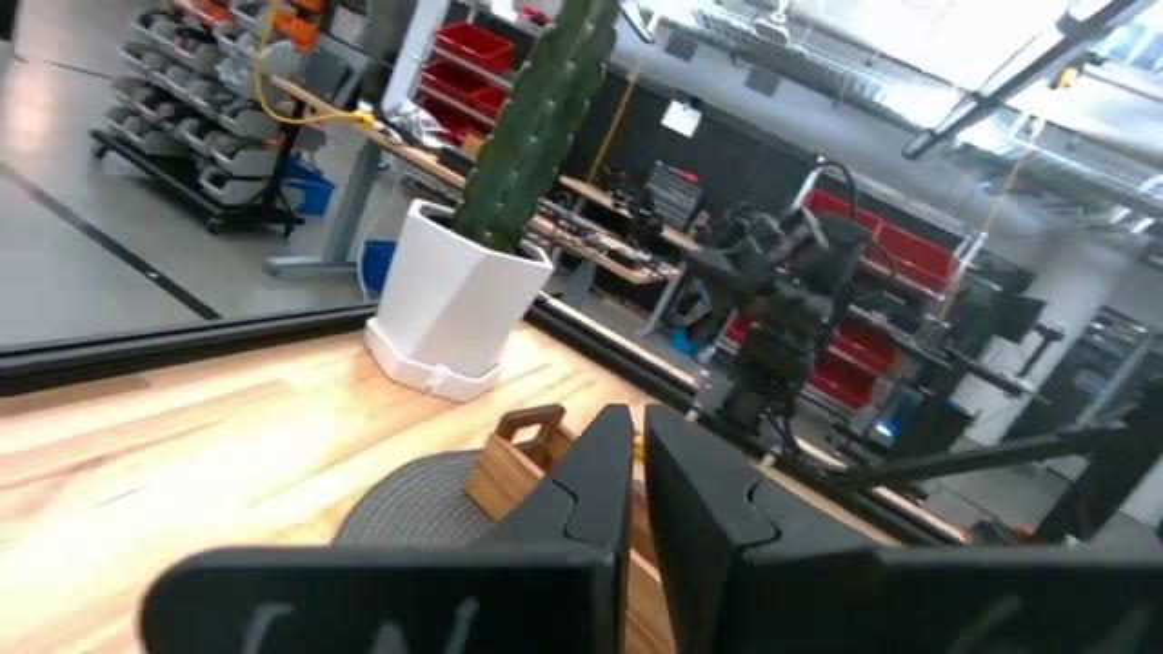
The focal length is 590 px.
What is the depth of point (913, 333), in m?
3.861
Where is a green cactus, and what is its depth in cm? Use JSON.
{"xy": [564, 71], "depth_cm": 45.6}
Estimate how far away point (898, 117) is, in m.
4.359
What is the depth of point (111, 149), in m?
2.841
